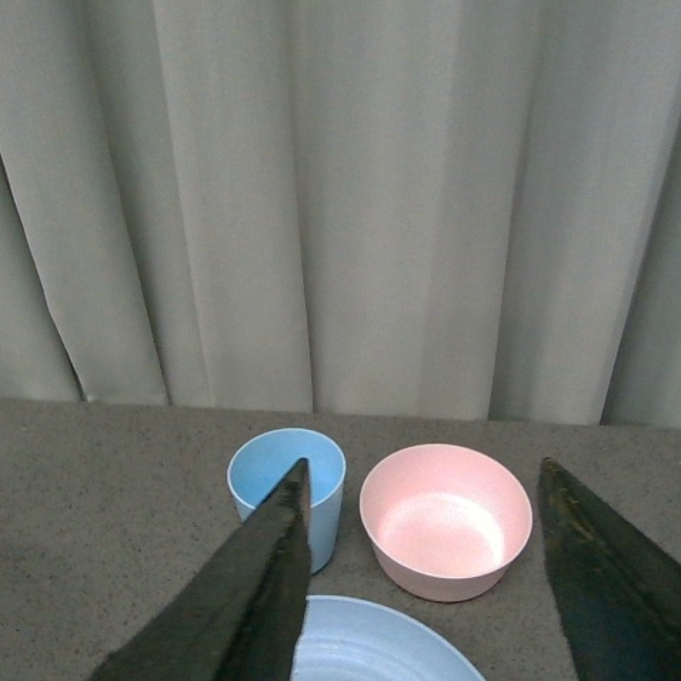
In camera-relative terms, what left/right, up/down and forward/back movement carries the pink bowl at 444,510 to the position of the pale blue plate at 356,638? Measure in meters.
Answer: 0.067 m to the left, 0.049 m down and 0.102 m back.
Image-space vertical direction needed to move the pale blue plate at 356,638 onto the blue cup: up or down?
Answer: Up.
With respect to the blue cup, is the pink bowl at 444,510 on the right or the left as seen in the photo?
Answer: Right.
Would the gripper, opening to 0.2 m, be wide enough for the pink bowl at 444,510? (yes/no)
Answer: Yes.
